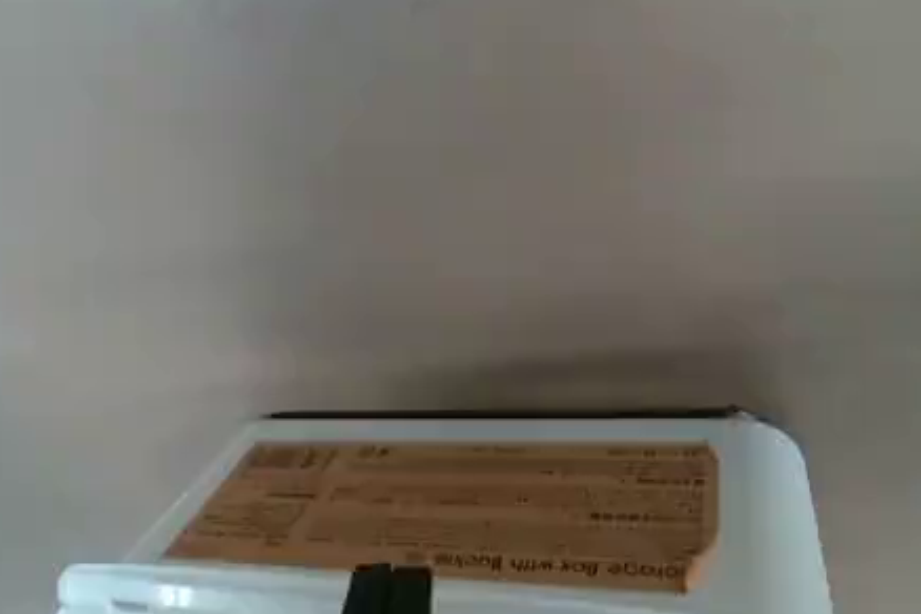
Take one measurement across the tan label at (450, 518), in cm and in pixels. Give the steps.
True size ≈ 15.7 cm
Edges: (194, 518), (715, 518)
Apparent size = 715 − 194 = 521 px
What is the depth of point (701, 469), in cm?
23.1
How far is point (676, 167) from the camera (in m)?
0.223
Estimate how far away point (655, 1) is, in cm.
20.3
